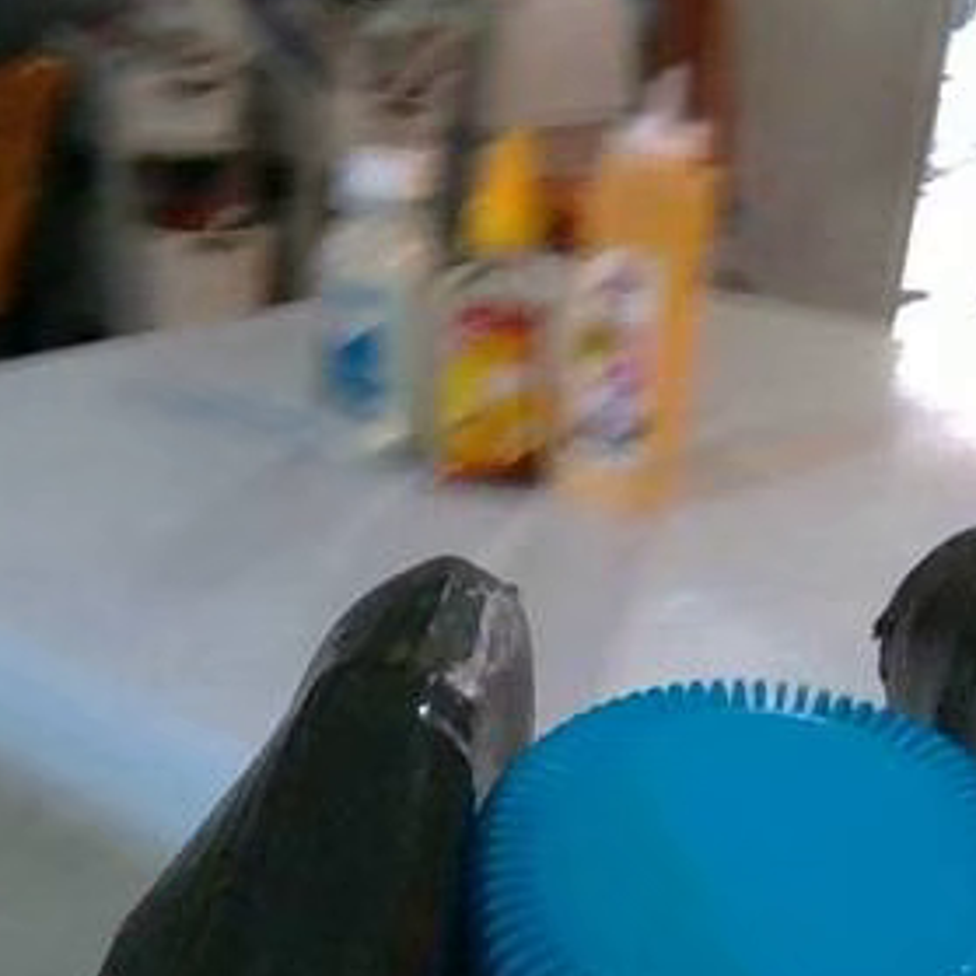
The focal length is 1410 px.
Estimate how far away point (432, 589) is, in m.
0.09
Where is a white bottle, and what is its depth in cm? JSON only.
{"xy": [379, 246], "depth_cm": 60.0}
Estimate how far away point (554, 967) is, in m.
0.06
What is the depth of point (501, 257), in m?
0.59
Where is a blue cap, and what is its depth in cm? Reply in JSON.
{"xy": [778, 946], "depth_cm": 6.4}
